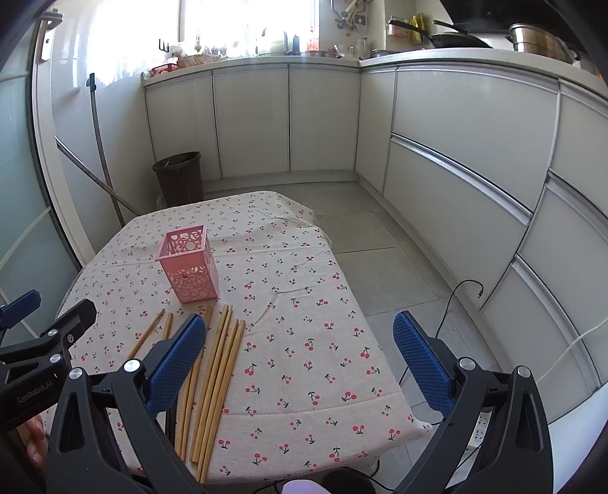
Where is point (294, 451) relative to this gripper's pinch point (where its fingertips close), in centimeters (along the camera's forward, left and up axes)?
(5.6, 0.7, -18.1)

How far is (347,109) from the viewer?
1135 millimetres

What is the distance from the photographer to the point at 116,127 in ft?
2.22

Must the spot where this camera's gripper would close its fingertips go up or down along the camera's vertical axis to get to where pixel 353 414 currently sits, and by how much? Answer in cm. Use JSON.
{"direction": "down", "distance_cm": 15.3}

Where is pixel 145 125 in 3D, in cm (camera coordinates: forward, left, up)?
(94.2, 84.6, 69.4)

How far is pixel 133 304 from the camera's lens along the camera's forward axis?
0.34m

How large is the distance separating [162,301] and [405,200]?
0.93 m

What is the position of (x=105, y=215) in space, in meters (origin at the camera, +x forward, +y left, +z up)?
(0.673, 0.757, 0.140)

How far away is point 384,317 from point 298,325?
0.41 m

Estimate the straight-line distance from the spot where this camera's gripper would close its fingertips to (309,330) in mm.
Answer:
207

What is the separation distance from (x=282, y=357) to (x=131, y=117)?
1236 mm

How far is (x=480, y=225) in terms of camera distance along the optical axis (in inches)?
19.86

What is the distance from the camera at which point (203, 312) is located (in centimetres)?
34.1

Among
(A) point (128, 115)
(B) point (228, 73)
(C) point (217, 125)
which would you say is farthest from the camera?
(C) point (217, 125)

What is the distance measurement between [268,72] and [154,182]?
0.87 metres

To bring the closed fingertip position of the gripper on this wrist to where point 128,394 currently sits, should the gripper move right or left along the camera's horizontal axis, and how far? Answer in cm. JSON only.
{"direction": "left", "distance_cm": 5.4}

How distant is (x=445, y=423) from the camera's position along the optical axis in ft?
0.14

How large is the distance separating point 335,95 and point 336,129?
0.667 ft

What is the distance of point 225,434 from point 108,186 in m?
0.77

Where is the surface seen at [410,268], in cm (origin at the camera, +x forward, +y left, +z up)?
(80.5, -41.1, -6.5)

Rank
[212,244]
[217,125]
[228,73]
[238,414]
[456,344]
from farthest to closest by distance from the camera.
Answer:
[217,125], [228,73], [456,344], [212,244], [238,414]

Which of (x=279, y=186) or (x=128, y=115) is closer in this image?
(x=128, y=115)

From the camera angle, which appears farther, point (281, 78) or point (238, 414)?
point (281, 78)

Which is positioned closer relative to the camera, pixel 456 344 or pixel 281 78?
pixel 456 344

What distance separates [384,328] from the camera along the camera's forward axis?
610 mm

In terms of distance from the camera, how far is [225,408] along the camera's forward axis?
0.22m

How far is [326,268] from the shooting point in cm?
42.3
